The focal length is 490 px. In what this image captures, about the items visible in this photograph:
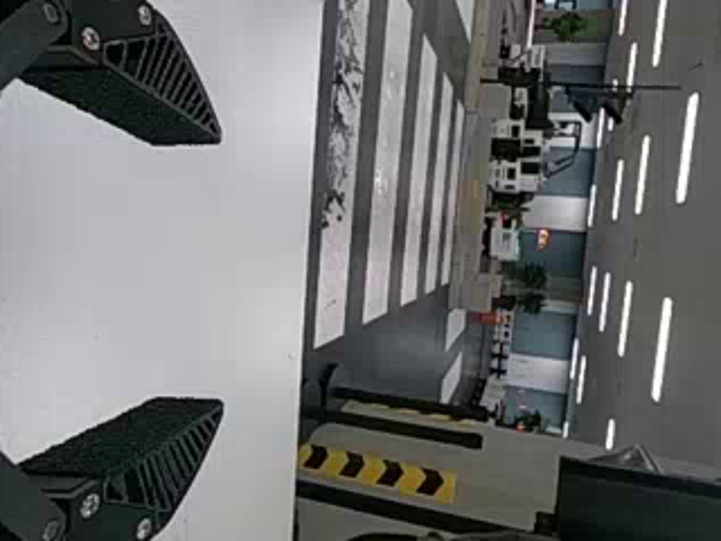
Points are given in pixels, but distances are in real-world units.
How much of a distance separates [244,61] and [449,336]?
671.0cm

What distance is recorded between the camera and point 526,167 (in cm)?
925.0

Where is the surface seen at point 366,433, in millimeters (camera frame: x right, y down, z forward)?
(34, 850, 2549)

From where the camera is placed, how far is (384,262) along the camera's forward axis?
3.537 meters

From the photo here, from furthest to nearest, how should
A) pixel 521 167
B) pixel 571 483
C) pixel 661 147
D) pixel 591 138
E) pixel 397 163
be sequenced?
pixel 591 138, pixel 521 167, pixel 661 147, pixel 397 163, pixel 571 483

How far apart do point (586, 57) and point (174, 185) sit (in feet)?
45.789

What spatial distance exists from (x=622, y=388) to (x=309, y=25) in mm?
8282

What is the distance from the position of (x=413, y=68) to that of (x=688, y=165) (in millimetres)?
3769

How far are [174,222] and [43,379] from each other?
14.4 centimetres

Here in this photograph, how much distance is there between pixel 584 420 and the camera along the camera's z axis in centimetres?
1066.8

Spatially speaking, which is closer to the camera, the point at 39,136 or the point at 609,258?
the point at 39,136

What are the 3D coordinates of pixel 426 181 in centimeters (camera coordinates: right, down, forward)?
(62.4, -82.7, 451.3)

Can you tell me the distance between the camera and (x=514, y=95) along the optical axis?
8.344 metres

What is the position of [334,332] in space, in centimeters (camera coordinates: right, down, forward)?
(-13.9, 34.7, 276.5)

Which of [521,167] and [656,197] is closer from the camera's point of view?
[656,197]

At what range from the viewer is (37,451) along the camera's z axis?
306mm

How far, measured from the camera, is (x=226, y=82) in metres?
0.436

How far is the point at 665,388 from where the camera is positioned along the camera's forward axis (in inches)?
209.70

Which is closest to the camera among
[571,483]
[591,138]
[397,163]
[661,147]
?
[571,483]

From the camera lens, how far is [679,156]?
5.718m

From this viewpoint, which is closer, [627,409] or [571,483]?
[571,483]

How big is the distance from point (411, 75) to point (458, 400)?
22.088ft

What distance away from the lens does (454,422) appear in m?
2.917
